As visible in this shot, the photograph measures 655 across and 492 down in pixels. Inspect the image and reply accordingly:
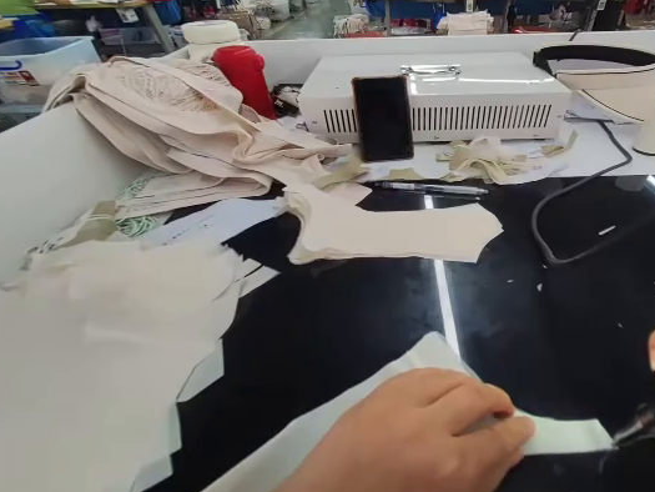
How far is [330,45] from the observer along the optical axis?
67.4 cm

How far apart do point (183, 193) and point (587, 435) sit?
1.621 ft

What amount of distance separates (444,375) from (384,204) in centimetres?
25.0

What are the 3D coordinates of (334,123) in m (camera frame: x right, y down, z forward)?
(0.006, -0.235, 0.538)

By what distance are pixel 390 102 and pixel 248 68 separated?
0.25 m

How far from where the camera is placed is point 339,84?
526mm

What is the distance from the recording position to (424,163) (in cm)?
51.3

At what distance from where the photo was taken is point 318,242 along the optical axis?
39.3 centimetres

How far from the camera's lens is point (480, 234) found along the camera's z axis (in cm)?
38.8

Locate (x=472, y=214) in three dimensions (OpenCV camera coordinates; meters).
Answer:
(0.159, -0.044, 0.410)

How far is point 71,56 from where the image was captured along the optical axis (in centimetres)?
195.8

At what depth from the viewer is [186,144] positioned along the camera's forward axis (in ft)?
1.65

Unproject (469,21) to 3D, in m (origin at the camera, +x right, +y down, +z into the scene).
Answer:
(0.899, -1.933, 2.041)

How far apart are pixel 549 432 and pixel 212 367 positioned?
232 mm

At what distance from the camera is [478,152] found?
0.48 m

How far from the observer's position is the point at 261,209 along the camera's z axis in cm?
46.7

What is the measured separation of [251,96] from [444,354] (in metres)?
0.56
